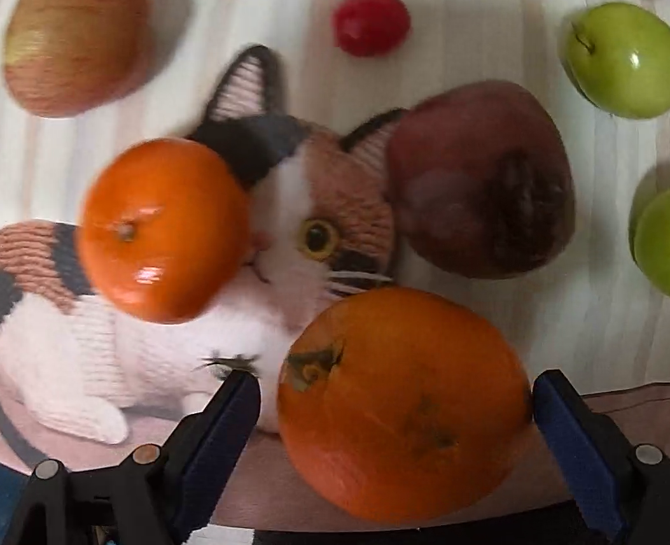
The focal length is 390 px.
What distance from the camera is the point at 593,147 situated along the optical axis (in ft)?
0.474

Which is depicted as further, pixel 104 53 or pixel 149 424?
pixel 149 424

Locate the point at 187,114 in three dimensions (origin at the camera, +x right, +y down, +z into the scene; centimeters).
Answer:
(-6.3, -6.4, 14.4)

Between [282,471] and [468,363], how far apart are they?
4.62 inches

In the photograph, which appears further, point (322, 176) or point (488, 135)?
point (322, 176)

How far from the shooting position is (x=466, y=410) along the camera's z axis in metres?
0.089

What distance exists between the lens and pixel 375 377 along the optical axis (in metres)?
0.092

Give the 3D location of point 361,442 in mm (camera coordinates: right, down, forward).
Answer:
(5, 42, 89)

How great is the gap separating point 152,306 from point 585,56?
18.3cm

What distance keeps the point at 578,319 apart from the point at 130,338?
20.6cm

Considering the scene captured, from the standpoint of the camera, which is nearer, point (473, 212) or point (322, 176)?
point (473, 212)

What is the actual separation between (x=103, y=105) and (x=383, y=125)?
12.7cm

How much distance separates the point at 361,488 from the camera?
0.091m

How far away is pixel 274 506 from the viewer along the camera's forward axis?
0.557 feet

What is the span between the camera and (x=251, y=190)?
0.149 m

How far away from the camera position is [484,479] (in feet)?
0.304

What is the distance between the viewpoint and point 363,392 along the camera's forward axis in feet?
0.299

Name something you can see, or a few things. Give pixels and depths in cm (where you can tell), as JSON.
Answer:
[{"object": "small red fruit", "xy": [370, 23], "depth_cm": 12.0}, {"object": "large orange", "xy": [402, 403], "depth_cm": 8.9}, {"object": "dark red-brown fruit", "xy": [483, 180], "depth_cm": 9.2}, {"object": "tan apple", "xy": [76, 38]}]
